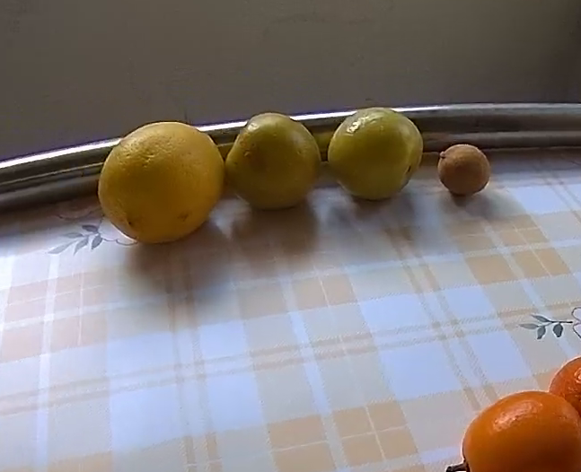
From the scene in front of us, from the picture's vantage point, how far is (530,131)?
382mm

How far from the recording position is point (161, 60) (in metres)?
1.32

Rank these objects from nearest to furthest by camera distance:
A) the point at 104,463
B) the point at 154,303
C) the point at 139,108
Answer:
the point at 104,463 → the point at 154,303 → the point at 139,108

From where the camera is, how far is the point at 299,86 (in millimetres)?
1427

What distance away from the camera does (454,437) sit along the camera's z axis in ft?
0.73

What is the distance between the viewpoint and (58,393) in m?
0.24

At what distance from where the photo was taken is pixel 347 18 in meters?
1.35

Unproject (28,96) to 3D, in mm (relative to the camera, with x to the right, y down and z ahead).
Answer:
(-539, -305, 1298)

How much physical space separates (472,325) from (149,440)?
13.8 centimetres

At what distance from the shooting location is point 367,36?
138.2 cm

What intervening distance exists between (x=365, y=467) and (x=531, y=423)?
2.31 inches

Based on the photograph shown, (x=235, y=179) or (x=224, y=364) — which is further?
(x=235, y=179)

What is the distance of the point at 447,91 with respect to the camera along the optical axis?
1492 mm

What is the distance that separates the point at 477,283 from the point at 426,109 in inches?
4.89

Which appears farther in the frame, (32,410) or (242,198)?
(242,198)

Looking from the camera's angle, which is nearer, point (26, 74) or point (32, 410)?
point (32, 410)

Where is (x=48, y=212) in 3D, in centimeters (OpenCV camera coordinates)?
(-12.9, -1.7, 34.6)

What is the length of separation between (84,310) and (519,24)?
1.38m

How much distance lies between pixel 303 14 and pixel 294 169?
1096mm

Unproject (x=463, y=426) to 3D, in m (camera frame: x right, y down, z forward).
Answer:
(0.062, 0.068, 0.228)

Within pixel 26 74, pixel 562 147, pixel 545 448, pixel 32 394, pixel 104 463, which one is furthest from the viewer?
pixel 26 74

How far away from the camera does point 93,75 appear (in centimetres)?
131.3

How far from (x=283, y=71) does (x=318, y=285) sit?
1168 mm
